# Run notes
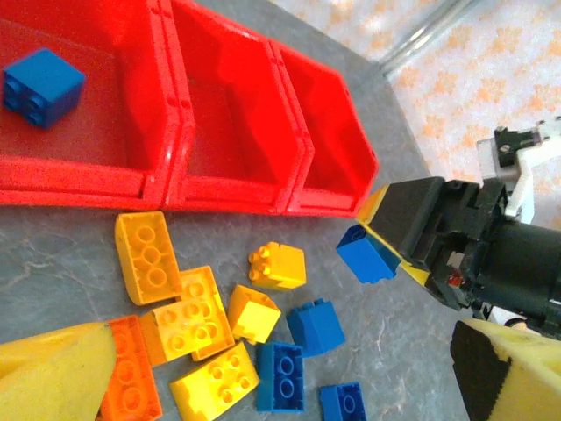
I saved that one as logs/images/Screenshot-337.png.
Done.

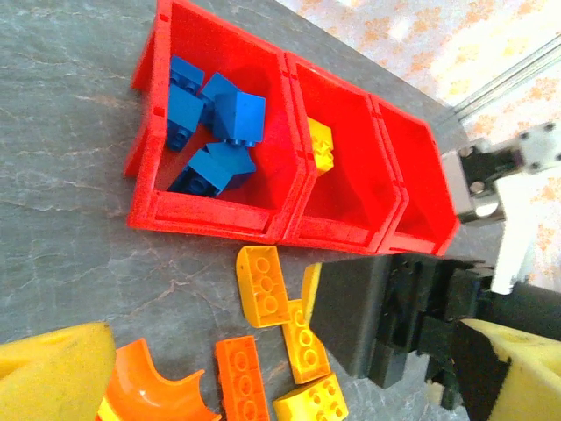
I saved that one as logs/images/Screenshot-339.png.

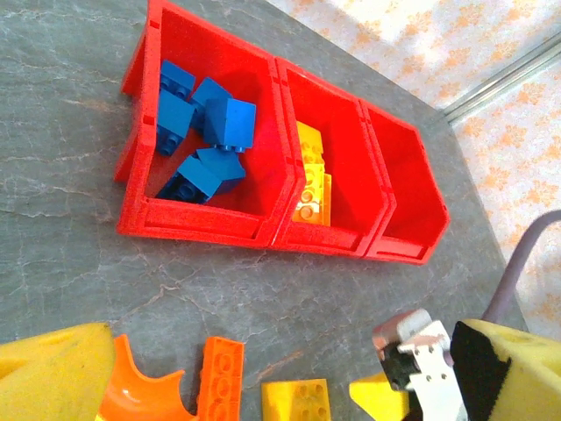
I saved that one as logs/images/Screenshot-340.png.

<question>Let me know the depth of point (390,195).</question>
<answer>34.8cm</answer>
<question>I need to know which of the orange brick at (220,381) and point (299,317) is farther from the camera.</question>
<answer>point (299,317)</answer>
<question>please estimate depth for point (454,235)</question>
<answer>58.4cm</answer>
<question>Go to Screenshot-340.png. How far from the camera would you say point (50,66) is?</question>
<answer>27.5cm</answer>
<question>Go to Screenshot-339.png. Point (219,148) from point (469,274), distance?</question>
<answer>21.0cm</answer>
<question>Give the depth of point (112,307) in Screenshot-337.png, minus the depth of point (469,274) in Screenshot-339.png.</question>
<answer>9.2cm</answer>
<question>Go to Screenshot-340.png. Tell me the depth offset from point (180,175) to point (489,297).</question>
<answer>31.7cm</answer>
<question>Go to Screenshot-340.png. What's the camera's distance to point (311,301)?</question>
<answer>33.7cm</answer>
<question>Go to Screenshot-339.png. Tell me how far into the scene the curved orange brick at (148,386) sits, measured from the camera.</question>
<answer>19.9cm</answer>
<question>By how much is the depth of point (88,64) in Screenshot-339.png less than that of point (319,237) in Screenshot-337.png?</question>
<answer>10.6cm</answer>
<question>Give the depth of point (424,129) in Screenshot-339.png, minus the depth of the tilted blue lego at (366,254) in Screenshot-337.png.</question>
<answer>18.7cm</answer>
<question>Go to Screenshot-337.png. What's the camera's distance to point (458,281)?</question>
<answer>21.1cm</answer>
